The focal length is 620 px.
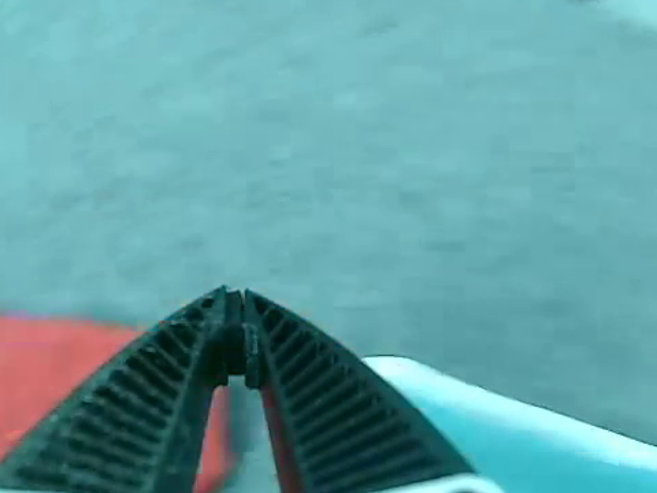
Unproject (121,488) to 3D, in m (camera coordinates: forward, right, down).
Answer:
(0.081, -0.027, 0.032)

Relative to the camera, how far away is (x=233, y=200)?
276 mm

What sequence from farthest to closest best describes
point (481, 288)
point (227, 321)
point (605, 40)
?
point (605, 40)
point (481, 288)
point (227, 321)

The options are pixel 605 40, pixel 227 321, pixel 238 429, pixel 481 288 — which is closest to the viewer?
pixel 227 321

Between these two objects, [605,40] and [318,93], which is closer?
[318,93]

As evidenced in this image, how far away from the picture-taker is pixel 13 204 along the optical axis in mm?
253

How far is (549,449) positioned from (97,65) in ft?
0.83

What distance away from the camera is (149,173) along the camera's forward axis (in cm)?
27.0

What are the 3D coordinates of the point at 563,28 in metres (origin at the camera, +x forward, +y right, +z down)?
(0.336, 0.124, -0.116)

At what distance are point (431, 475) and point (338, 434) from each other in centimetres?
1.5

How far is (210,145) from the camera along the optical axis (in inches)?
10.99

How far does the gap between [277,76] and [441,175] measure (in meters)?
0.09

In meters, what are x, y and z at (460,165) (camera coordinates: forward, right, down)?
(0.305, 0.064, -0.039)

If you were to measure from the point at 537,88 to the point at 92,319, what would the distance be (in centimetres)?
24.2

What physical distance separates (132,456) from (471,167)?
24.9cm

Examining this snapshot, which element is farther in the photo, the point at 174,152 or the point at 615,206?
the point at 615,206

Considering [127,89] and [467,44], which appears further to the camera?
[467,44]

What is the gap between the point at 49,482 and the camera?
0.08m

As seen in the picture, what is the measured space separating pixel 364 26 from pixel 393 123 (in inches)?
2.08

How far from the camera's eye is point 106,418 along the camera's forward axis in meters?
0.09

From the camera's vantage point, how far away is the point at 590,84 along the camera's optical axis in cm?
33.2

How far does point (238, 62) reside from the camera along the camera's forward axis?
0.956ft

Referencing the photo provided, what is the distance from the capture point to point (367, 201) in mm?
290
